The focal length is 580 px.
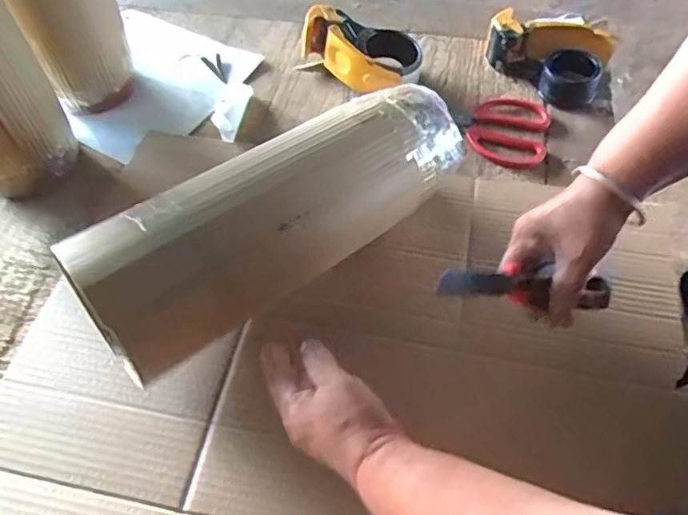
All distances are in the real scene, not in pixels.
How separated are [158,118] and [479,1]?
1780 millimetres

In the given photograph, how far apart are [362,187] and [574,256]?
199 millimetres

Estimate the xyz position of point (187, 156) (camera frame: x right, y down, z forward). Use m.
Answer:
(-0.195, -0.126, 0.719)

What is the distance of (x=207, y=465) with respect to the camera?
503 mm

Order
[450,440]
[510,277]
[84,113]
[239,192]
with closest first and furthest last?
[510,277] → [239,192] → [450,440] → [84,113]

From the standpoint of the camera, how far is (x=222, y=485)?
49.5cm

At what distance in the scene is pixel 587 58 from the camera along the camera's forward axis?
30.62 inches

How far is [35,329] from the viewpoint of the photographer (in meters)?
0.58

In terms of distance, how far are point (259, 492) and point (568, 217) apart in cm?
34.1

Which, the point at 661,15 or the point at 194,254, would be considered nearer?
the point at 194,254

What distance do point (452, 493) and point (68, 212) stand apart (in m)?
0.56

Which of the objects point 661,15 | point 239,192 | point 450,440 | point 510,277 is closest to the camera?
point 510,277

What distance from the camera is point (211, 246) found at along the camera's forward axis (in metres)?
0.47

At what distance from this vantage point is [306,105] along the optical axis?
0.79 metres

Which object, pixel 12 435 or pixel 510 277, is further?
pixel 12 435

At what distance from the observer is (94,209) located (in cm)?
69.6

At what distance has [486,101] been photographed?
2.579 feet

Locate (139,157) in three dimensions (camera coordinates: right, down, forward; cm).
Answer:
(-25.1, -12.2, 70.8)

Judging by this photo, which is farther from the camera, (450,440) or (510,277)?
(450,440)

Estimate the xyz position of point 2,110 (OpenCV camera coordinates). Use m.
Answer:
(-0.350, -0.150, 0.590)

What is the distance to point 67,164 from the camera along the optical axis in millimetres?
684

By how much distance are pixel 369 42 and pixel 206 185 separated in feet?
1.28

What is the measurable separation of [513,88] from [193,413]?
595 mm
